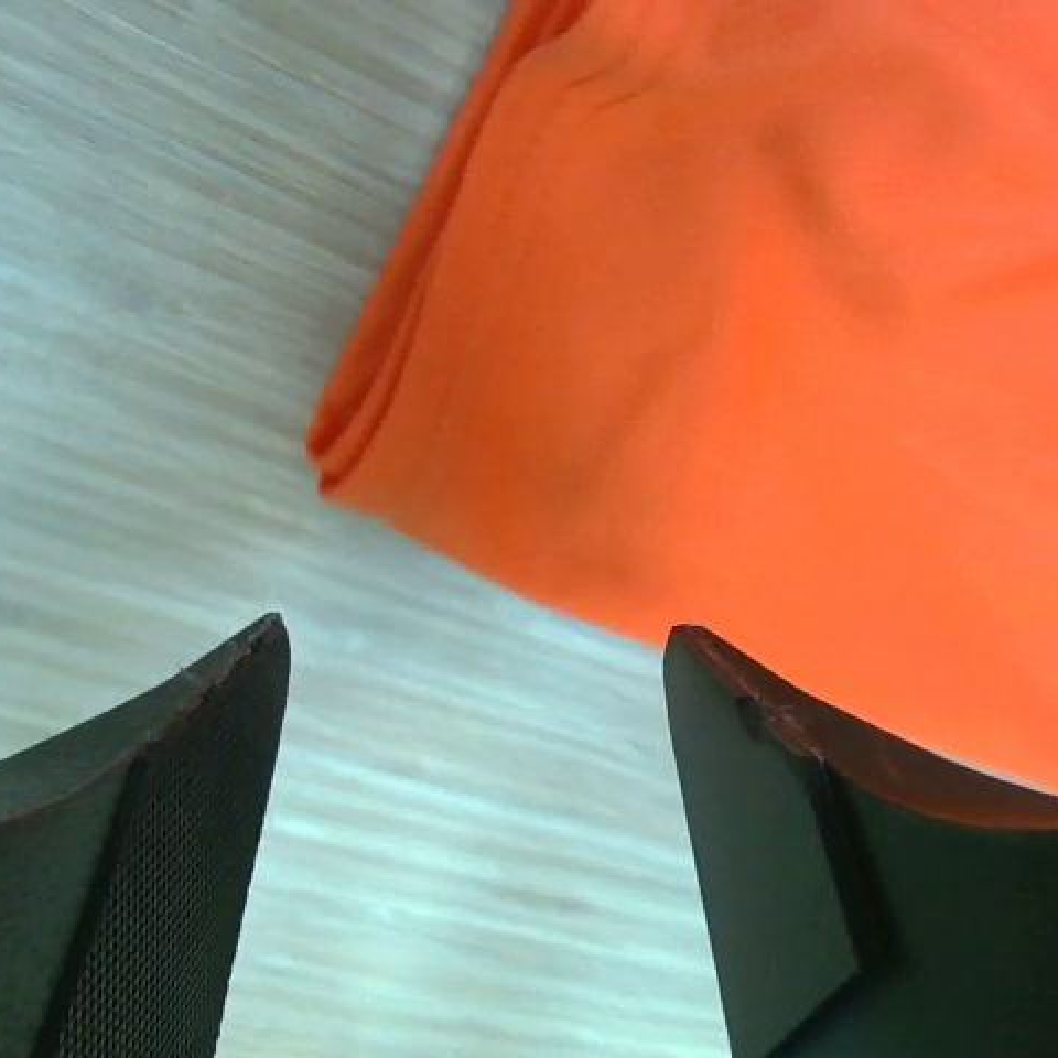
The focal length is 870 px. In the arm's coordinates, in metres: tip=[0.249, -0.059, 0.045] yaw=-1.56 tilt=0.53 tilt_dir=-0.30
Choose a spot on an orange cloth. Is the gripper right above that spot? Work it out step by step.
Orange cloth: at (781, 329)
Spot straight below the gripper: (457, 567)
Error right in the image ≈ 0.064 m
Error up in the image ≈ 0.047 m
Image right, in the arm's axes = (cos(yaw), sin(yaw)) = (cos(-1.56), sin(-1.56)) = (0.011, -1.000)
Image up, in the arm's axes = (-sin(yaw), cos(yaw)) = (1.000, 0.011)
Move = error right × image right + error up × image up = 0.064 × (0.011, -1.000) + 0.047 × (1.000, 0.011) = (0.048, -0.063) m
New position = tip + move = (0.249, -0.059) + (0.048, -0.063) = (0.297, -0.122) m
Distance to move = √(0.048² + (-0.063)²) = 0.079 m
Lined up (within 0.02 m)? 0.079 ≥ 0.02, so no
